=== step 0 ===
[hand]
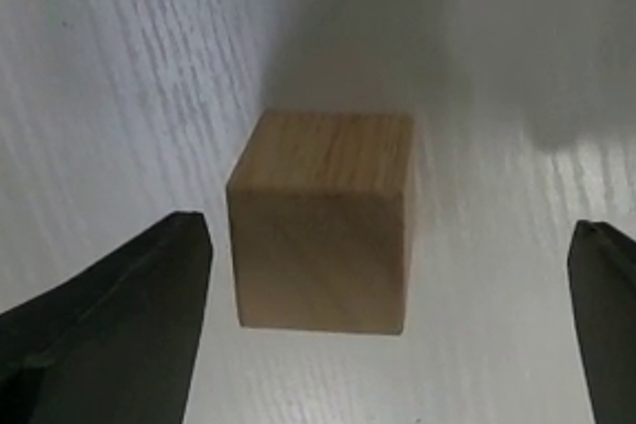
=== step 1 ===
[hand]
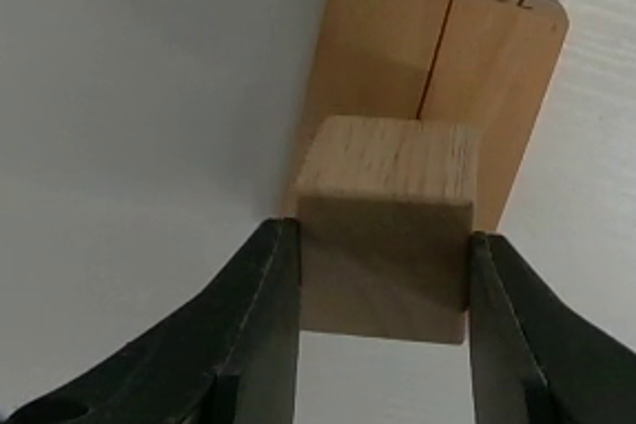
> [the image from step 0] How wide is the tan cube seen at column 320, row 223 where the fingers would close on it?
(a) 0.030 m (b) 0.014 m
a
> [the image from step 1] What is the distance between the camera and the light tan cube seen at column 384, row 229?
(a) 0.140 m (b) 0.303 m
a
